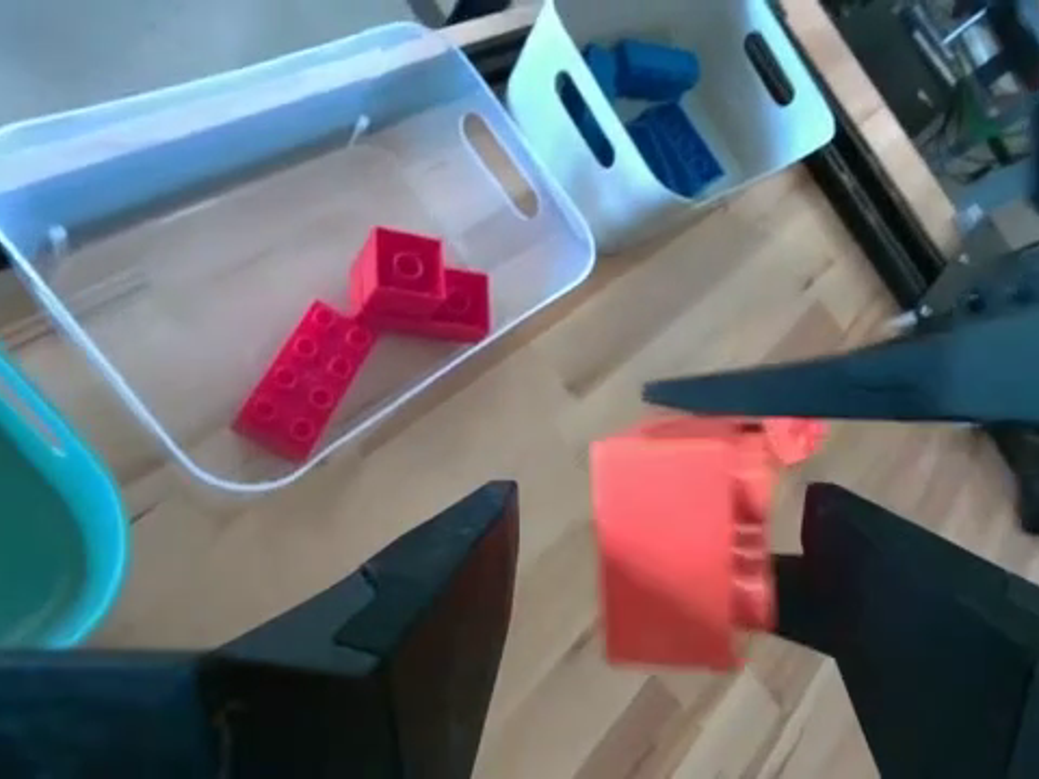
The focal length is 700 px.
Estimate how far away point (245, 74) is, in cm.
26.3
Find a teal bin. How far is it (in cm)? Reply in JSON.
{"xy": [22, 529], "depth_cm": 24.3}
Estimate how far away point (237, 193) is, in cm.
32.2
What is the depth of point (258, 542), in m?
0.288
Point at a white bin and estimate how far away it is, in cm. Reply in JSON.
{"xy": [763, 133], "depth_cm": 50.0}
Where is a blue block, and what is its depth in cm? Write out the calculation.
Position in the image: (656, 68)
Endpoints: (652, 100), (660, 47)
Apparent span = sqrt((660 - 652)^2 + (100 - 47)^2) = 54 px
Real span ≈ 3.4 cm
Distance from the camera = focal length * real span / apparent span = 700 * 3.4 / 54 = 44.1 cm
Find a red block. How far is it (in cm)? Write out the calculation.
Position in the image: (295, 397)
Endpoints: (267, 447), (341, 317)
Apparent span = sqrt((341 - 267)^2 + (447 - 317)^2) = 150 px
Real span ≈ 6.4 cm
Distance from the camera = focal length * real span / apparent span = 700 * 6.4 / 150 = 29.9 cm
